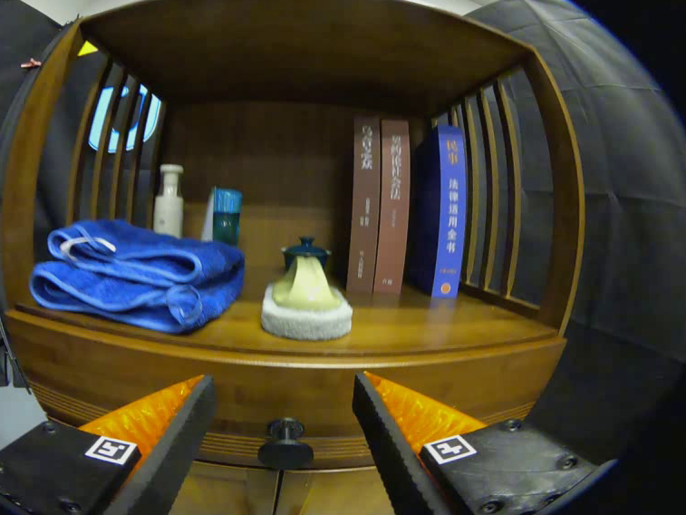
Going by depth from the camera, is pixel (71, 140) the nearer one relative to pixel (358, 162)?
[A] No [B] Yes
Answer: A
Tell me the distance between the camera and pixel (213, 94).
[A] 43.8 cm [B] 22.2 cm [C] 86.6 cm
Answer: A
What depth does the camera see pixel (487, 125) at?
[A] 36.3 cm [B] 169.7 cm [C] 101.5 cm [D] 60.7 cm
Answer: A
Guess how far pixel (329, 48) is from the lens.
[A] 19.8 cm [B] 30.3 cm
Answer: B
which is nearer, pixel (316, 109) or pixel (171, 295)
[A] pixel (171, 295) [B] pixel (316, 109)
Answer: A
